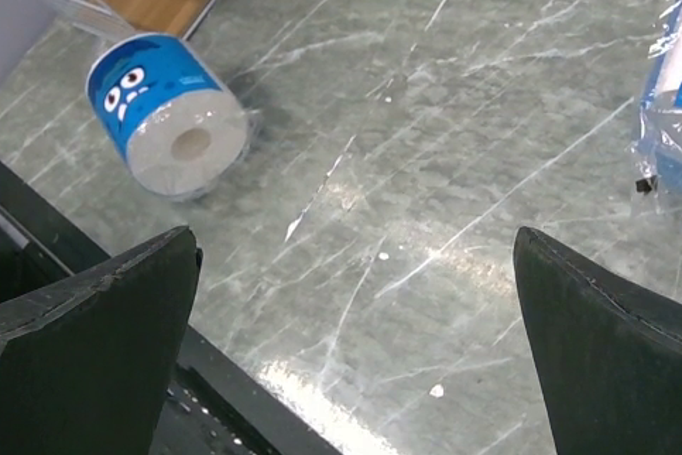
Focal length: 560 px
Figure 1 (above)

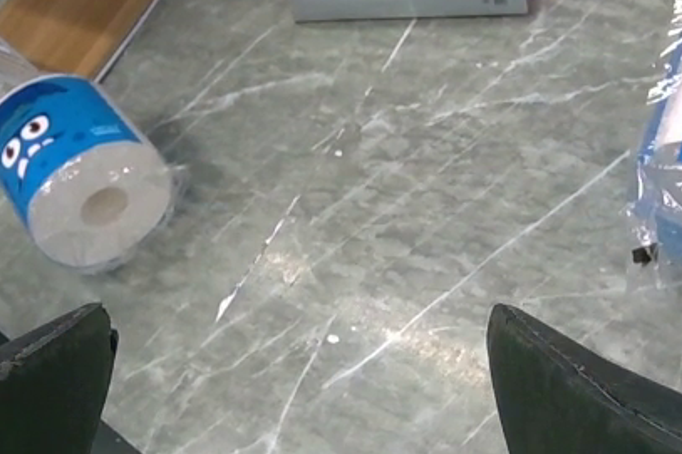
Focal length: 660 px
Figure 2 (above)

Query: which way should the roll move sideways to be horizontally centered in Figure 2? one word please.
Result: Right.
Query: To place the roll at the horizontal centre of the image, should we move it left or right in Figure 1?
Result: Right.
